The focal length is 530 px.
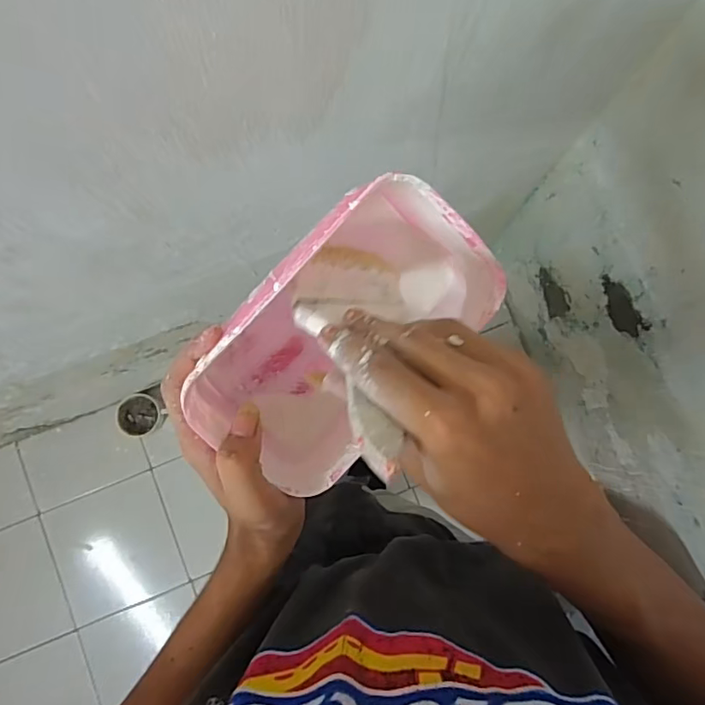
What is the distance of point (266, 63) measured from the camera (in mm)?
383

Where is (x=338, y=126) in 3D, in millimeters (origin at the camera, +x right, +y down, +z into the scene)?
(-13, -216, 501)

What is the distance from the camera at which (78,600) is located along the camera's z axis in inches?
53.77

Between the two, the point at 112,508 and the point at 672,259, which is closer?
the point at 672,259

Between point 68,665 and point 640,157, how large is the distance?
63.14 inches

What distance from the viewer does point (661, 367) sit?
85.5 cm

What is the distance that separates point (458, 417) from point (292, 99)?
1.096 ft

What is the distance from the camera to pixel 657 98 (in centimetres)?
63.8

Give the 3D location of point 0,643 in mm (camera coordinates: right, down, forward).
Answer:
(-870, 720, 1341)

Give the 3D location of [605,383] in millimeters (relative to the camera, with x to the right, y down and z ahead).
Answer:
(513, 62, 1064)

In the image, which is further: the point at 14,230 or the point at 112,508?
the point at 112,508

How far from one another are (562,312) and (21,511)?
1.401 meters

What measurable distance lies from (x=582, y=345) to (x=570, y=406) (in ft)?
0.711

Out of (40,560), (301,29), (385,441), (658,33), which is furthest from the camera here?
(40,560)

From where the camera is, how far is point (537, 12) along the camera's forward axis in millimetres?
462

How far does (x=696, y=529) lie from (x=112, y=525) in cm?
135.2

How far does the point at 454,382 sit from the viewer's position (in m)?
0.232

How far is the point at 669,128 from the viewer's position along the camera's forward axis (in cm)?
64.2

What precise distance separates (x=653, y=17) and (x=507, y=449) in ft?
2.029

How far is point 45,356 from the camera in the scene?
819 millimetres

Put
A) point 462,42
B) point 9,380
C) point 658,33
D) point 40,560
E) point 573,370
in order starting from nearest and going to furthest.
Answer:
1. point 462,42
2. point 658,33
3. point 9,380
4. point 573,370
5. point 40,560

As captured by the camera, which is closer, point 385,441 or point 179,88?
point 385,441

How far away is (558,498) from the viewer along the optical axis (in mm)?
246
